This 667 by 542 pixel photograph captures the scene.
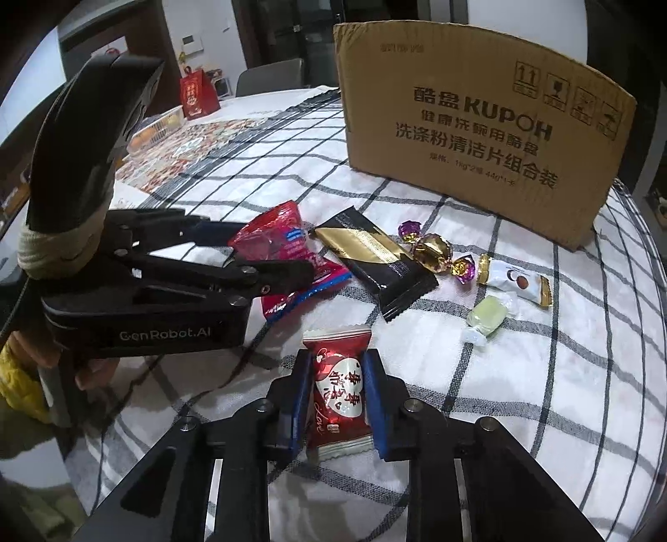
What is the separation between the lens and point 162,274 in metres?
0.089

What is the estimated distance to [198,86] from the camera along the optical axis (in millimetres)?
569

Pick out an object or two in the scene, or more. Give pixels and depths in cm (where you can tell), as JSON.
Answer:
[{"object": "red gift box", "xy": [195, 94], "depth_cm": 59.1}, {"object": "white candy", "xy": [515, 282], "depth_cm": 13.5}, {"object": "clear tray", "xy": [154, 129]}, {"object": "pale green candy", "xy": [487, 315], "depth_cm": 12.4}, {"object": "white heart label", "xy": [339, 388], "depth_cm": 10.4}]

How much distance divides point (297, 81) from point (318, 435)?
92.3 cm

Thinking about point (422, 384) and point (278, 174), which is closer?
point (422, 384)

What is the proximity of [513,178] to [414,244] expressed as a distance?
100 millimetres

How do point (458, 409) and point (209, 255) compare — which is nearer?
point (458, 409)

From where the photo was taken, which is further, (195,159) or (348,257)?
(195,159)

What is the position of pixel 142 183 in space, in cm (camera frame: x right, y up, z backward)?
(-38.2, 20.3, -36.5)

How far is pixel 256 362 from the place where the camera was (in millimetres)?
136

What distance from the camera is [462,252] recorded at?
16.5 centimetres

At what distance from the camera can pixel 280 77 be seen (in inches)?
25.91

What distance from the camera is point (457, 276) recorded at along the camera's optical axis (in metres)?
0.144

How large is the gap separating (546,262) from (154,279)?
9.74 inches

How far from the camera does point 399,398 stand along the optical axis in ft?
0.268

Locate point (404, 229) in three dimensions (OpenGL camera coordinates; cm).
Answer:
(4.4, 3.8, -16.2)

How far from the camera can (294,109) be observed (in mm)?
442

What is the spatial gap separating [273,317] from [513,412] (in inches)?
5.67
